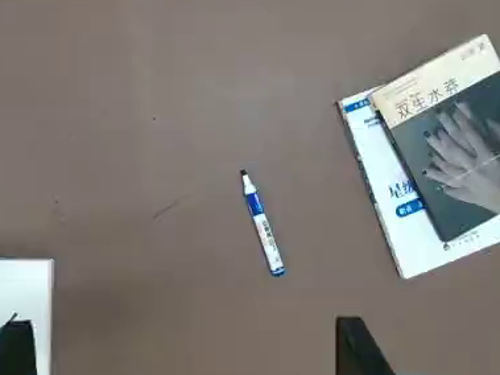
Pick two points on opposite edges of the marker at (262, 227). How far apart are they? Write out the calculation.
True size ≈ 13.7 cm
Opposite edges: (242, 169), (279, 275)
Size in the image = √((279 - 242)² + (275 - 169)²) = 112 px
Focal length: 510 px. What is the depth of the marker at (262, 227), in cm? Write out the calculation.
Depth = focal length · true size / size in the image = 510 · 13.7 / 112 = 62.4 cm
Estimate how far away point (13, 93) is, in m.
0.620
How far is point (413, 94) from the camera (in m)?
0.623
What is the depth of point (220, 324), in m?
0.628
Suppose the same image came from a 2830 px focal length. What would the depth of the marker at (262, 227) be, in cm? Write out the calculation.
Depth = focal length · true size / size in the image = 2830 · 13.7 / 112 = 346.2 cm
